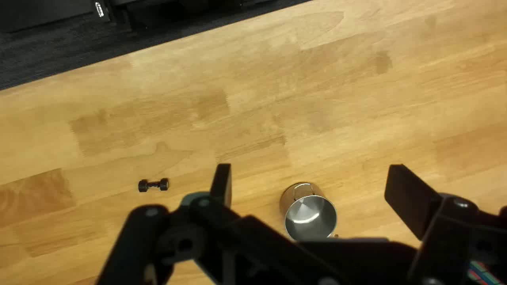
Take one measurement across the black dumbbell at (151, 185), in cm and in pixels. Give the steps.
True size ≈ 5.5 cm
Endpoints: (137, 186), (168, 184)
Apparent size = √((168 - 137)² + (186 - 184)²) = 31 px
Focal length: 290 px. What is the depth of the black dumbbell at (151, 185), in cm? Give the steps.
Depth = focal length · true size / apparent size = 290 · 5.5 / 31 = 51.5 cm
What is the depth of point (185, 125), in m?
0.509
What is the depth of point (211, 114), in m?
0.507
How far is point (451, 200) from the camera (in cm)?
11.9
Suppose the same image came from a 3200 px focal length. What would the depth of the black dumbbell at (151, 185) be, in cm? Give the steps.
Depth = focal length · true size / apparent size = 3200 · 5.5 / 31 = 567.7 cm
